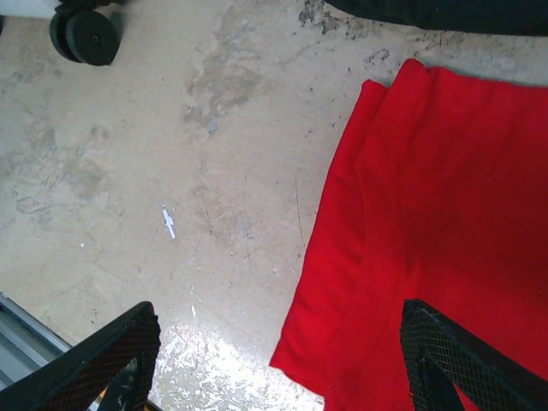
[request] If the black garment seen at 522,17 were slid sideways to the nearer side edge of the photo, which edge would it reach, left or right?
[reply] right
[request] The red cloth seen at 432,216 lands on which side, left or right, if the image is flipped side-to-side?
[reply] left
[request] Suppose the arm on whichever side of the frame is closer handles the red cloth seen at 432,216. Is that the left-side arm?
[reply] no
